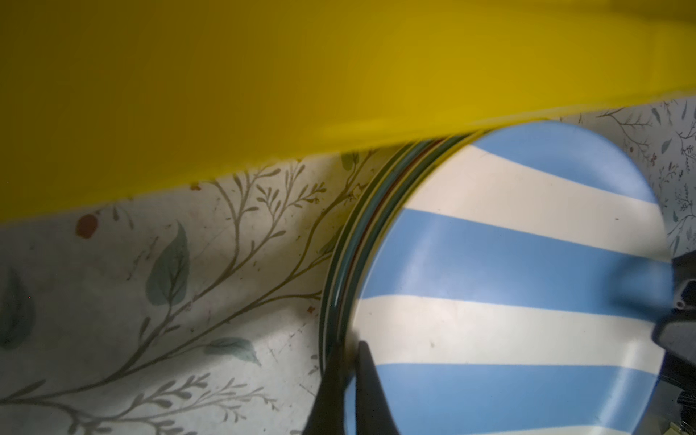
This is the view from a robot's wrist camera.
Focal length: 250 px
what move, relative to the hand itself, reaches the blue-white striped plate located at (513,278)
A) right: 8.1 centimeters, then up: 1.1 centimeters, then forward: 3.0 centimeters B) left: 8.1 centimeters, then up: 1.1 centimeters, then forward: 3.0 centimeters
A
